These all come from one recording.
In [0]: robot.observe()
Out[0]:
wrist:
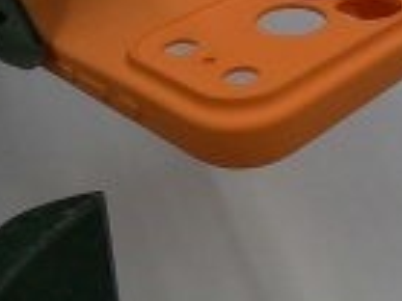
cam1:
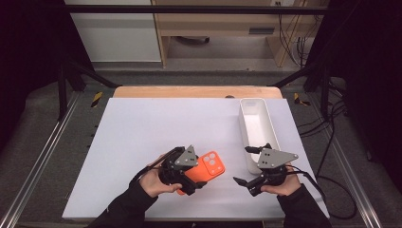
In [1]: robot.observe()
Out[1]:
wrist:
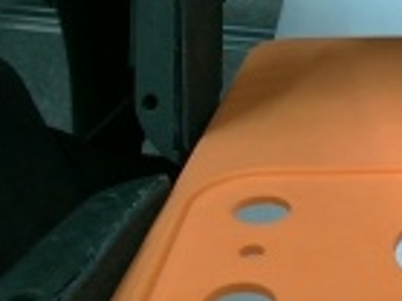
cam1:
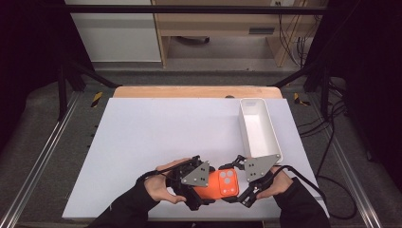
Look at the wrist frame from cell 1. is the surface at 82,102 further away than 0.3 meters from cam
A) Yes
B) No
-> A
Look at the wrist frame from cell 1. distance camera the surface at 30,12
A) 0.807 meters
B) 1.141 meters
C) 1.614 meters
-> C
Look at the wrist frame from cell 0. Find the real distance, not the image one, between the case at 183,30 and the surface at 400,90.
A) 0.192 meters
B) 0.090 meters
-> A
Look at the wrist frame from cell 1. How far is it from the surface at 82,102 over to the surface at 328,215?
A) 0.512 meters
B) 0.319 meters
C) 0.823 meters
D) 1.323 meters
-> A
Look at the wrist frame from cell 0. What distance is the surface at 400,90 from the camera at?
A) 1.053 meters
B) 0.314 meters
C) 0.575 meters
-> B
